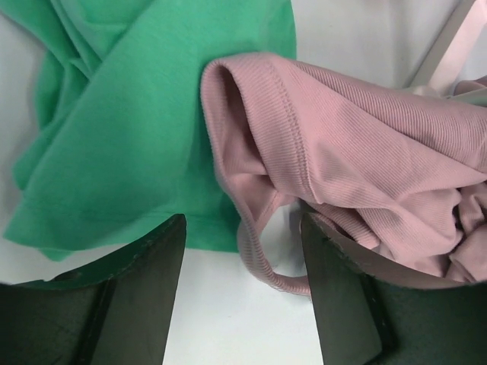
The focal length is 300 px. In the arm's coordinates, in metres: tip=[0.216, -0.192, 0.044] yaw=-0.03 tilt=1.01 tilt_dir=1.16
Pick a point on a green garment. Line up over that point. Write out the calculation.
Green garment: pixel (119, 161)
Where the gripper would land: (238, 219)
Offset right in the picture ≈ -0.056 m
Offset up in the picture ≈ 0.028 m
Picture right, in the arm's axes = (cos(yaw), sin(yaw)) = (cos(-0.03), sin(-0.03)) = (1.000, -0.030)
Picture up, in the arm's axes = (-sin(yaw), cos(yaw)) = (0.030, 1.000)
Move = offset right * picture right + offset up * picture up = -0.056 * (1.000, -0.030) + 0.028 * (0.030, 1.000) = (-0.055, 0.030) m
Target = tip + move = (0.216, -0.192) + (-0.055, 0.030) = (0.161, -0.162) m
Length of the move = sqrt((-0.055)^2 + 0.030^2) = 0.063 m
Lined up before the move (within 0.02 m)? 0.063 >= 0.02, so no
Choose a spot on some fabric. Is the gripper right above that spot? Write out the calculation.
Fabric: pixel (386, 161)
Where the gripper would land: (238, 219)
Offset right in the picture ≈ 0.099 m
Offset up in the picture ≈ 0.033 m
Picture right, in the arm's axes = (cos(yaw), sin(yaw)) = (cos(-0.03), sin(-0.03)) = (1.000, -0.030)
Picture up, in the arm's axes = (-sin(yaw), cos(yaw)) = (0.030, 1.000)
Move = offset right * picture right + offset up * picture up = 0.099 * (1.000, -0.030) + 0.033 * (0.030, 1.000) = (0.100, 0.030) m
Target = tip + move = (0.216, -0.192) + (0.100, 0.030) = (0.316, -0.162) m
Length of the move = sqrt(0.100^2 + 0.030^2) = 0.104 m
Lined up (within 0.02 m)? 0.104 >= 0.02, so no
